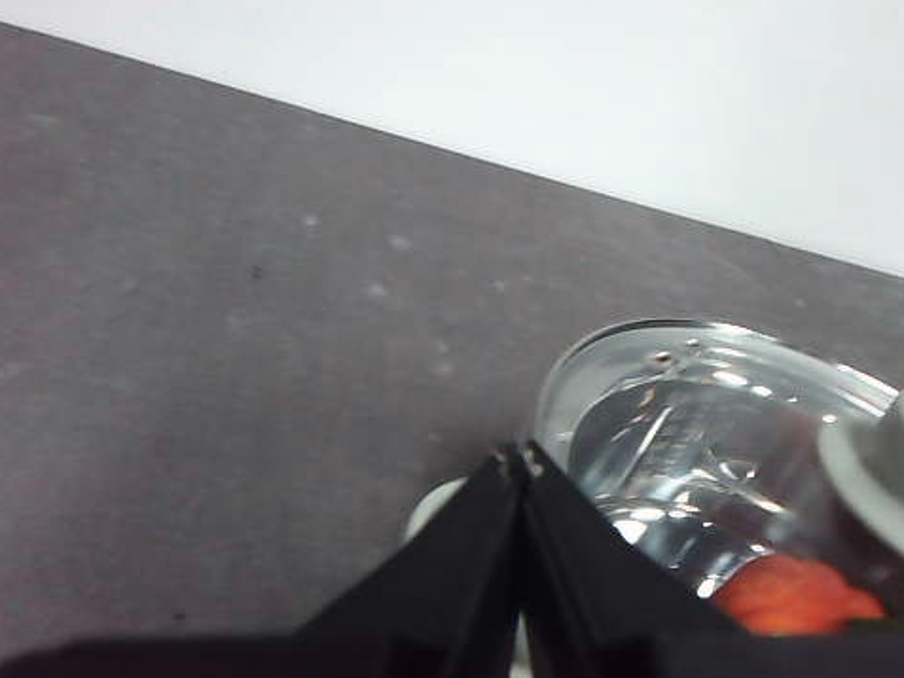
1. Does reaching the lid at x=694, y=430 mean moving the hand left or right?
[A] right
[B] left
A
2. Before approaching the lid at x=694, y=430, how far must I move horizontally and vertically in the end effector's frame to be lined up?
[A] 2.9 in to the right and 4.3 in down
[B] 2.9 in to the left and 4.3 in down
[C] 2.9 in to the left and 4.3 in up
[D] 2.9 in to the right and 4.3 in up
A
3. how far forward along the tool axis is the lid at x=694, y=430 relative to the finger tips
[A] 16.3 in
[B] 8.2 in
B
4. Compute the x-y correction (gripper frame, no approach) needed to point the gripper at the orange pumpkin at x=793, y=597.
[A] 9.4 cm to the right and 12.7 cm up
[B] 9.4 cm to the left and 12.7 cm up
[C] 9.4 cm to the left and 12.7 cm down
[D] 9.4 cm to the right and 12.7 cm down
D
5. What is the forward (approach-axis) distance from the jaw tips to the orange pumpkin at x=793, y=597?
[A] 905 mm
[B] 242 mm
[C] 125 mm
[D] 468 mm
C
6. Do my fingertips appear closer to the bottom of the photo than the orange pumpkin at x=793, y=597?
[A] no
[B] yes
A
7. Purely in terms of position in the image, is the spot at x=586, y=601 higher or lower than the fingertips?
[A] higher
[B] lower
B
